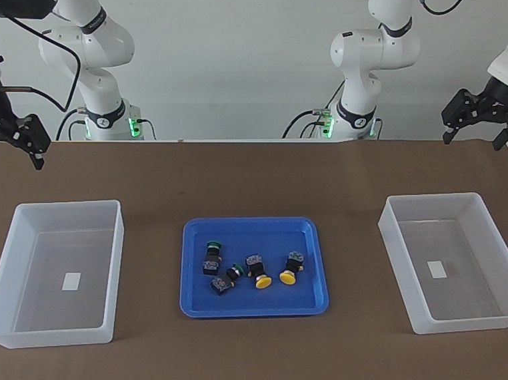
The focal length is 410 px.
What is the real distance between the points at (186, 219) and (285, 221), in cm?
25.6
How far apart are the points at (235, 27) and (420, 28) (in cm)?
74.9
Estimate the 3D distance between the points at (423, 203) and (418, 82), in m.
1.061
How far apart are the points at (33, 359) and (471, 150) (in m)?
1.303
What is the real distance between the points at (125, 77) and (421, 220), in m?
1.339
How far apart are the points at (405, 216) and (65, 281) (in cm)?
86.4
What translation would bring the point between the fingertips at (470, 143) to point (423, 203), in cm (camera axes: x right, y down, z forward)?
5.4, 9.7, 30.1
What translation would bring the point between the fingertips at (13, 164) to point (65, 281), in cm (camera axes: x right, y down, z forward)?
-1.5, 24.1, 24.8
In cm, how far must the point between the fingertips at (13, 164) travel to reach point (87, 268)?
34.6
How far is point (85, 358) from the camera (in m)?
0.857
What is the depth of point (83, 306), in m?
0.922
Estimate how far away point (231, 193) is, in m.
1.131
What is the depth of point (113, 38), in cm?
108.2
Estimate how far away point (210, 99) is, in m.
1.895
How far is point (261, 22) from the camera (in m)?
1.601
